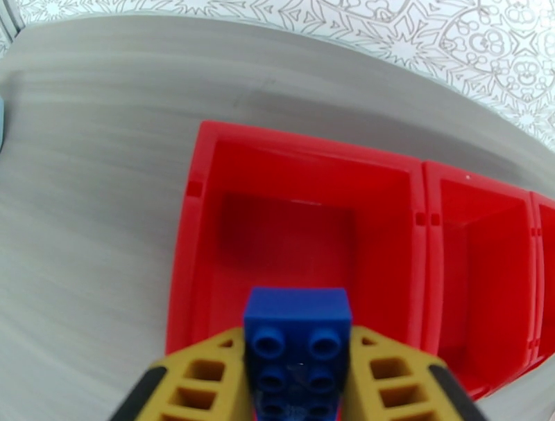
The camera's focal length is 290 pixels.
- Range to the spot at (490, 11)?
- roughly 7.2 inches
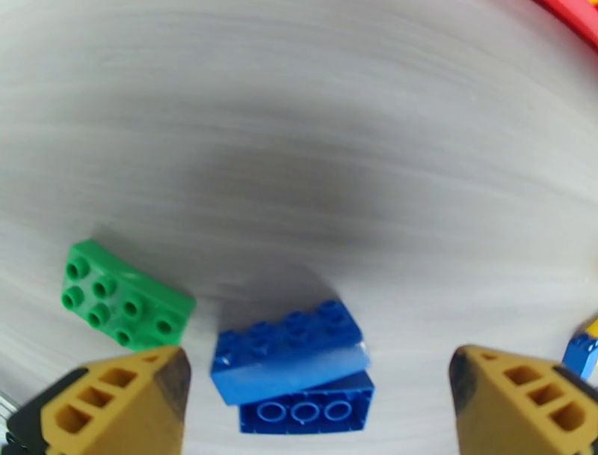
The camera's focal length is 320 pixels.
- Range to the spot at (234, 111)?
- roughly 5.0 inches
